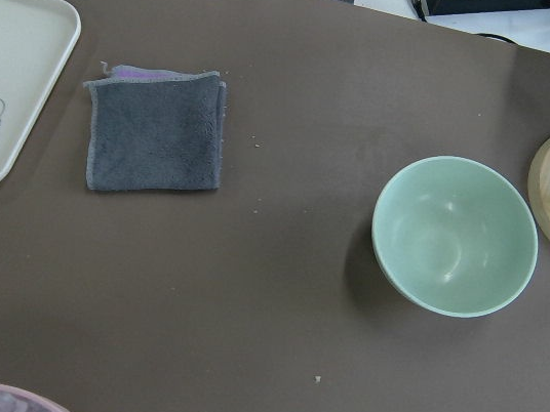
**Please determine how far apart the surface at 2,199 and the surface at 179,132 are.**
6.9 in

**Tell me the distance between the surface at 478,43 and the surface at 424,125.**
4.7 in

**i need the depth for the surface at 54,194**
17.5 in

**Depth reading at the surface at 2,199?**
17.4 in

**Depth estimate for the surface at 424,125, please.**
18.8 in

